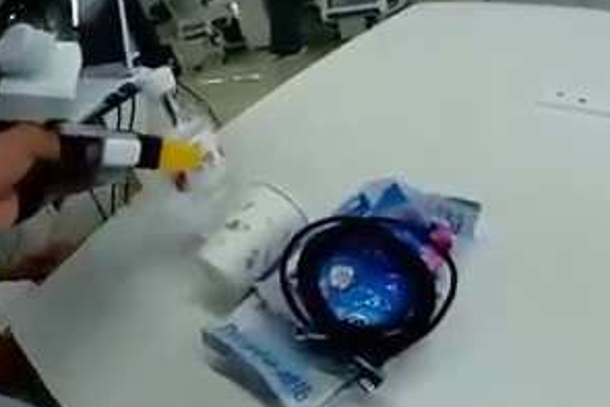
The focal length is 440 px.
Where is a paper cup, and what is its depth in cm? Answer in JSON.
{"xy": [247, 244], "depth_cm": 33.0}
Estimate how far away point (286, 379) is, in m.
0.271
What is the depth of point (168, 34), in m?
4.339
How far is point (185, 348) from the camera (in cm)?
33.4
